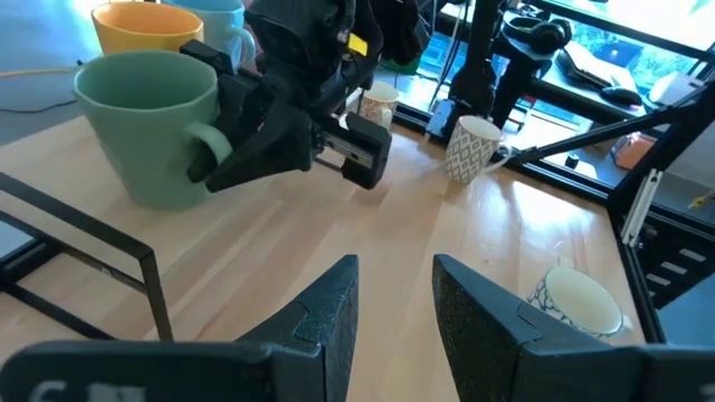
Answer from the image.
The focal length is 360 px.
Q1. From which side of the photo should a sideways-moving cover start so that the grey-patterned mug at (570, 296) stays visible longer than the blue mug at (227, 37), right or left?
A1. left

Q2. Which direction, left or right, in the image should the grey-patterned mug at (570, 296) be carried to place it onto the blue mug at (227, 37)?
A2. left

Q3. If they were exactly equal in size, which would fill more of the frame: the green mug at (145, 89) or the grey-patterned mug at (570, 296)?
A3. the green mug

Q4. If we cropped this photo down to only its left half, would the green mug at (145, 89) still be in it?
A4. yes

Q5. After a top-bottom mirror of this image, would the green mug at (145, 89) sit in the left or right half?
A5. left

